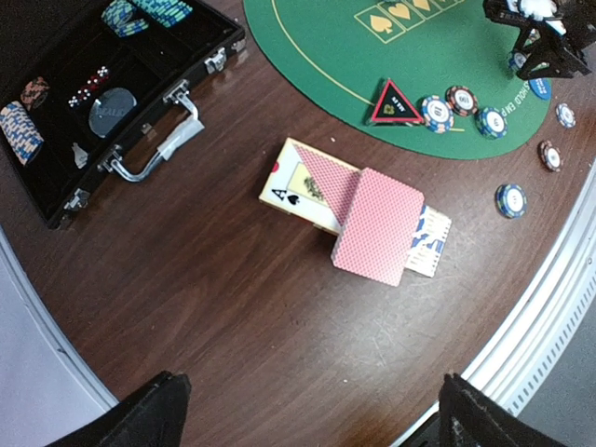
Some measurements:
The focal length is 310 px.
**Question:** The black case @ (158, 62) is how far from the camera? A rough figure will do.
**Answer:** around 0.29 m

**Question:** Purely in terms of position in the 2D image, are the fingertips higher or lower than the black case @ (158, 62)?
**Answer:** lower

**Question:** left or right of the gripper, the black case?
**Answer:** left

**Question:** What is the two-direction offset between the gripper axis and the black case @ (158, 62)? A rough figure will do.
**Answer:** 0.17 m left, 0.14 m up

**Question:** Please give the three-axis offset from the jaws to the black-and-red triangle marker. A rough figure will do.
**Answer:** 0.09 m right, 0.08 m up, 0.27 m forward

